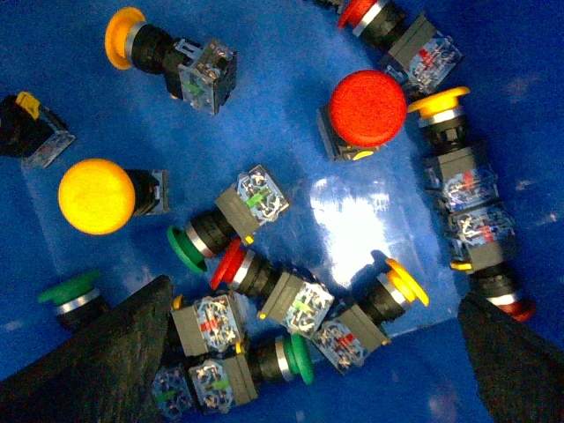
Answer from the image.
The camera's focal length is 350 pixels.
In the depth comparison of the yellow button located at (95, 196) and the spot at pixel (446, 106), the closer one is the yellow button located at (95, 196).
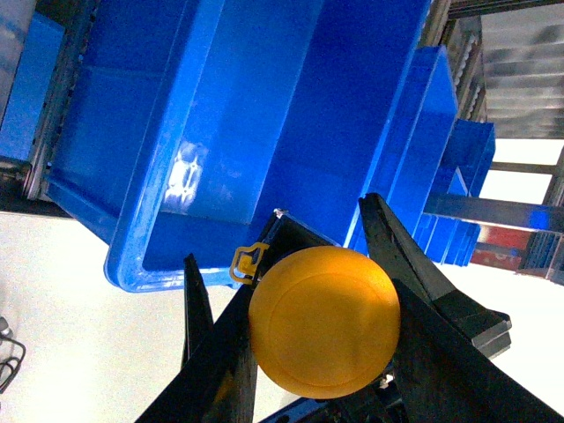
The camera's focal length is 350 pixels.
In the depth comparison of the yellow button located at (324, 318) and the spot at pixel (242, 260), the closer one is the yellow button located at (324, 318).
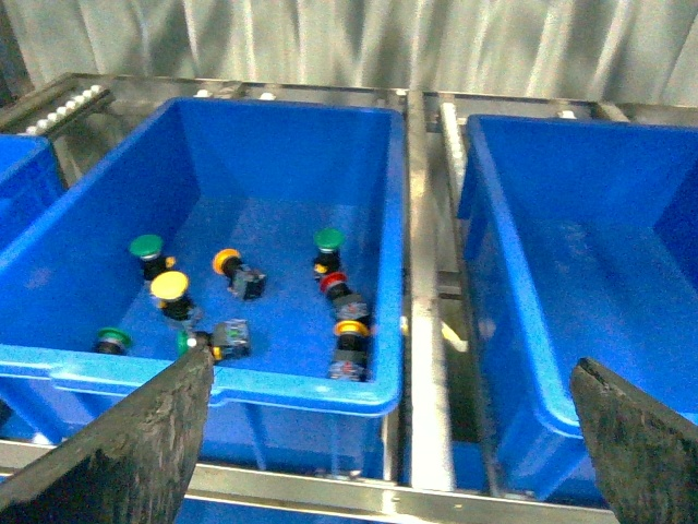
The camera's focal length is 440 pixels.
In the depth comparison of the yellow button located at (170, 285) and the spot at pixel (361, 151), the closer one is the yellow button located at (170, 285).
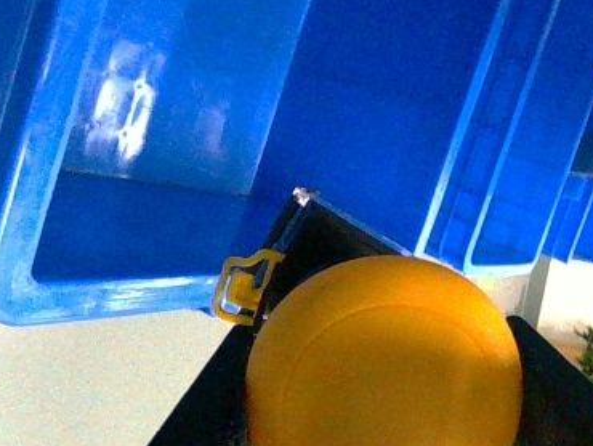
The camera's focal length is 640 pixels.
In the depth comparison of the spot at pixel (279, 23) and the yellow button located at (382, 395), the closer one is the yellow button located at (382, 395).
